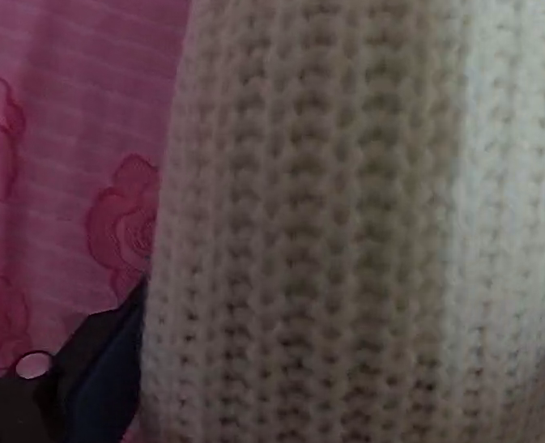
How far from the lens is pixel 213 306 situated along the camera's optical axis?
3.27 inches

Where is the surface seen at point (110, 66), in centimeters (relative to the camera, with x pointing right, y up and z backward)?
(-4.1, 3.5, -11.3)

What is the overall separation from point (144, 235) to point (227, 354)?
0.049m

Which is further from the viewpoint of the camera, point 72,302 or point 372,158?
point 72,302

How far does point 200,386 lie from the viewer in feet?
0.279

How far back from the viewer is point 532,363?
0.086m

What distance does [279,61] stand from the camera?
2.98 inches

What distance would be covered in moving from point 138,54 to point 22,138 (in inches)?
1.41

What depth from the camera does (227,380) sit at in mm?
83

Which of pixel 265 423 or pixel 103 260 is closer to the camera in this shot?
pixel 265 423

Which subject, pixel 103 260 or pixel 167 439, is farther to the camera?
pixel 103 260

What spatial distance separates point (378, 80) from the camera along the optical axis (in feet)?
0.237

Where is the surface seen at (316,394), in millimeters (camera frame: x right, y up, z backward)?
(6, -29, -79)

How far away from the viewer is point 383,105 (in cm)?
7.3

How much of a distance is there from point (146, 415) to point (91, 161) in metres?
0.059

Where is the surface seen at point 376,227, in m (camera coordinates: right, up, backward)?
(0.016, -0.001, -0.075)

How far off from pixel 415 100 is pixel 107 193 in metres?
0.078

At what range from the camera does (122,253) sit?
0.121 m

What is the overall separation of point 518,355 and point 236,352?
0.051 m

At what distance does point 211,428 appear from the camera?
0.279 feet

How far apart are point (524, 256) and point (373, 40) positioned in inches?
1.81
